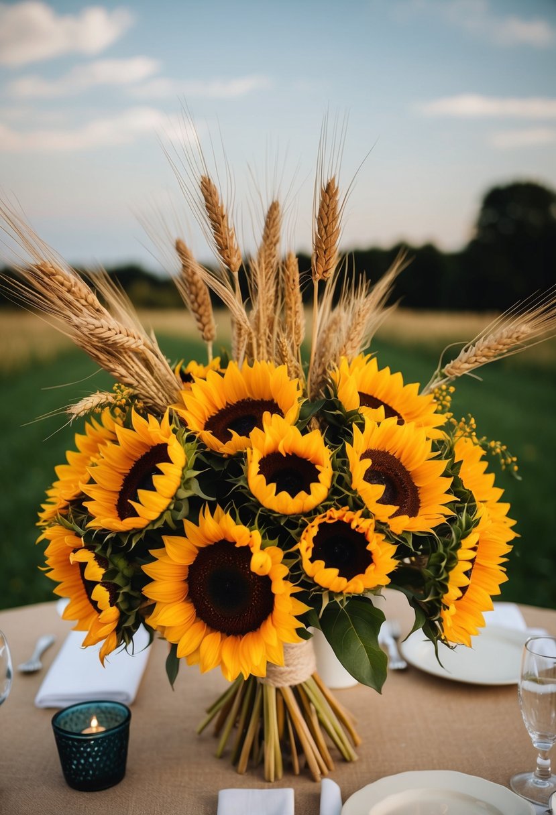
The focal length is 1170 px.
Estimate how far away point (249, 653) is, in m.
0.95
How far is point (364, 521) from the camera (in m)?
0.93
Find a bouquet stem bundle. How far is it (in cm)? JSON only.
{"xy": [282, 726], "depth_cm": 107.2}
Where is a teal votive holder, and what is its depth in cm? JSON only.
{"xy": [94, 746], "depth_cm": 101.2}
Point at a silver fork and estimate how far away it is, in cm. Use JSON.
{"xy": [392, 644], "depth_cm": 127.5}
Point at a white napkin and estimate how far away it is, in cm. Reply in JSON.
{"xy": [91, 675], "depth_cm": 120.3}
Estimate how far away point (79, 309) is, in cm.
98.1
